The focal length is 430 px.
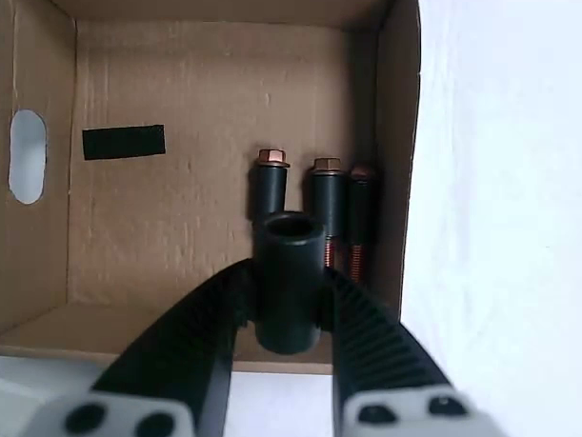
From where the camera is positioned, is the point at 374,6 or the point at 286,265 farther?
the point at 374,6

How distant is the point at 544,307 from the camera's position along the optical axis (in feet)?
0.792

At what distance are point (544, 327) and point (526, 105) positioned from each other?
126 mm

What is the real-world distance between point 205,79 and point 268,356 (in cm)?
15.6

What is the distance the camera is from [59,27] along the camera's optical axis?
23.7cm

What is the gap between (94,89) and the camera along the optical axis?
0.252 metres

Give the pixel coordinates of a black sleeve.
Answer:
[290,238]

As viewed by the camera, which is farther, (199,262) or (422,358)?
(199,262)

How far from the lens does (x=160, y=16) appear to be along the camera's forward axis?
241mm

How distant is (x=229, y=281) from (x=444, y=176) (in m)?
0.164

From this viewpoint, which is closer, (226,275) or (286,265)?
(286,265)

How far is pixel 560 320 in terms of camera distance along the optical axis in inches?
9.49

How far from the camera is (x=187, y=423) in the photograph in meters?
0.071

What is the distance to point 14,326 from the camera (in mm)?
216

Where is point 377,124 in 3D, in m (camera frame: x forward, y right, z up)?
(0.238, 0.048, 0.053)

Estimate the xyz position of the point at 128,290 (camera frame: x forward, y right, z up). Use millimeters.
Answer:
(255, -95, -42)

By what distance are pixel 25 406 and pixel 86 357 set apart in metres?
0.116

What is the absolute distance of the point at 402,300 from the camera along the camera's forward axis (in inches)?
7.40
